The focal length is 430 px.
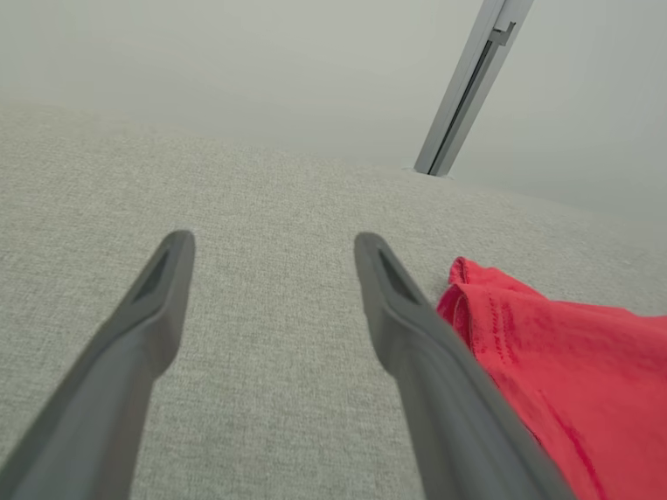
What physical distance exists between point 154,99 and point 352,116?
0.340 metres

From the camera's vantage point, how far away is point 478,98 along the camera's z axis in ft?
2.329

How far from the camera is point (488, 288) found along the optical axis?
0.235 metres

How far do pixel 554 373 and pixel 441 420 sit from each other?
7.88 inches

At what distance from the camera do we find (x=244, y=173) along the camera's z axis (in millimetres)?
353

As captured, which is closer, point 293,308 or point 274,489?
point 274,489

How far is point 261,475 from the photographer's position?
17.0 centimetres

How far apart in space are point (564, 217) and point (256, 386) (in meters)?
0.359

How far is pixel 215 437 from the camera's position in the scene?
0.175 m

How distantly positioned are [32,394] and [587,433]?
0.825 feet

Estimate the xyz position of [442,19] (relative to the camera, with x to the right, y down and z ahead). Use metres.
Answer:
(0.165, -0.346, 0.632)

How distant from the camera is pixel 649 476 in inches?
8.44

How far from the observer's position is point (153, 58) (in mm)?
641

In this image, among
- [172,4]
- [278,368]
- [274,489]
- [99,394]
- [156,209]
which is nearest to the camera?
[99,394]

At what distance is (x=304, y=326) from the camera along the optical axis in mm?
232

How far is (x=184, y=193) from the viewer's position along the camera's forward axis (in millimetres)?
303

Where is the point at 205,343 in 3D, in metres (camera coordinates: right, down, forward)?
(-0.062, 0.046, 0.207)

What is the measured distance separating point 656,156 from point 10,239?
94.5 cm

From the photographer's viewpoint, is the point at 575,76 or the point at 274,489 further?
the point at 575,76

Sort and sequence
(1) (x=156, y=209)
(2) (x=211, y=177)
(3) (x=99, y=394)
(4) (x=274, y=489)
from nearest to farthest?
(3) (x=99, y=394), (4) (x=274, y=489), (1) (x=156, y=209), (2) (x=211, y=177)

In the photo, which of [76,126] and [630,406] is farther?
[76,126]

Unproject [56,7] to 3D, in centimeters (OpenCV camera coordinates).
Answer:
(-42.6, -37.4, 58.4)

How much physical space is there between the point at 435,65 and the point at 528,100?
170mm
